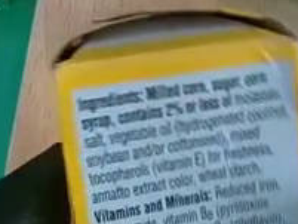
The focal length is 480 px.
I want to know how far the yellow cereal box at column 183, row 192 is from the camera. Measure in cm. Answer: 7.9 cm.
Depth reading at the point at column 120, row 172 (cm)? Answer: 7.8 cm.
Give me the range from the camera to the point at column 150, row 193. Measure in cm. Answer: 7.9 cm.
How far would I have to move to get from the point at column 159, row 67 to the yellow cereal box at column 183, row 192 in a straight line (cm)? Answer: 2.1 cm.
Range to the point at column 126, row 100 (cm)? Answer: 7.7 cm.
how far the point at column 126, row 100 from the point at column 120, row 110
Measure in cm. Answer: 0.2 cm.
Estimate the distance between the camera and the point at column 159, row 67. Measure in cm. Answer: 7.7 cm.
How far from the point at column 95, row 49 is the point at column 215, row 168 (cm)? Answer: 2.8 cm.
